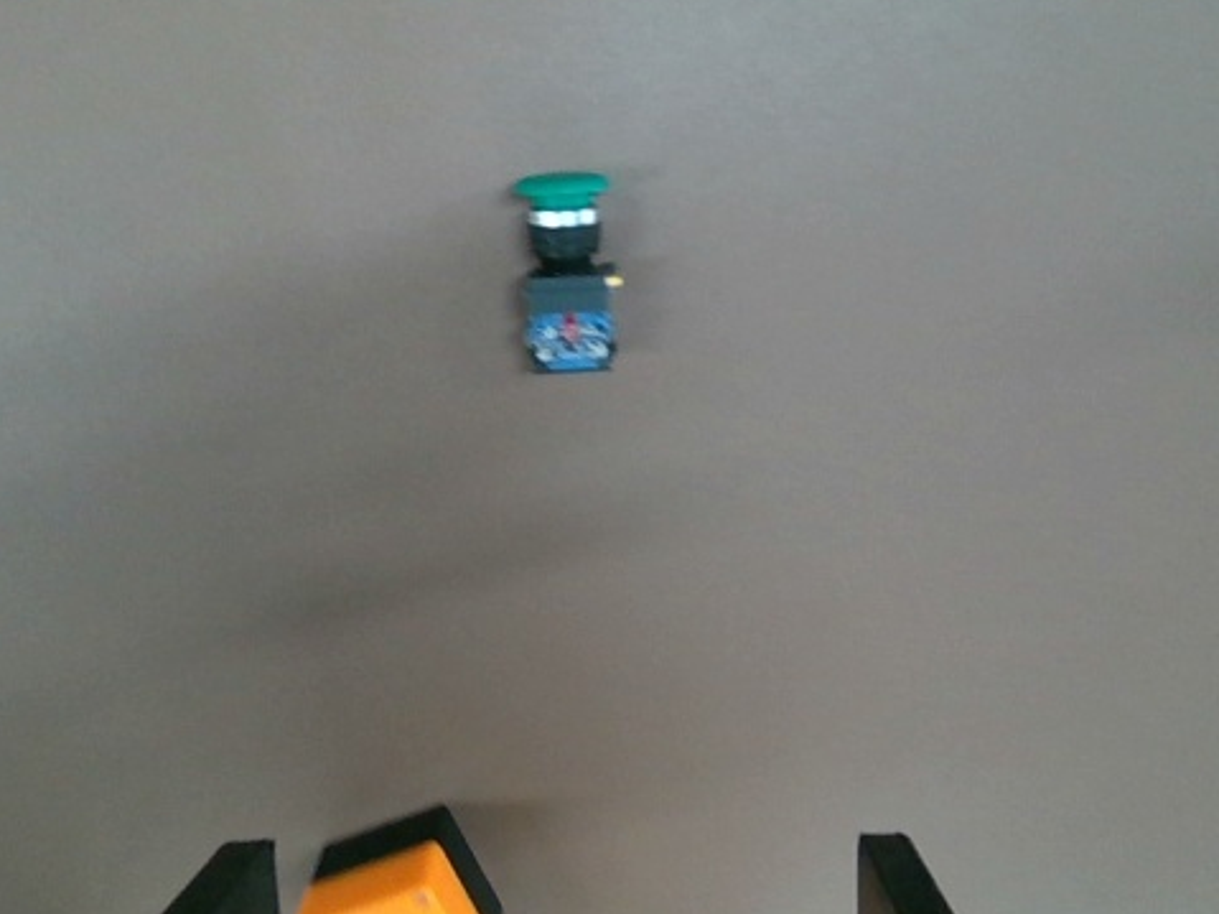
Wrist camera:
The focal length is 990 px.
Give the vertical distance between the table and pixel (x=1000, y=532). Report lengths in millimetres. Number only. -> 0
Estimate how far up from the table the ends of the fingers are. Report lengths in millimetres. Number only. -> 294
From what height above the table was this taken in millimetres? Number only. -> 429
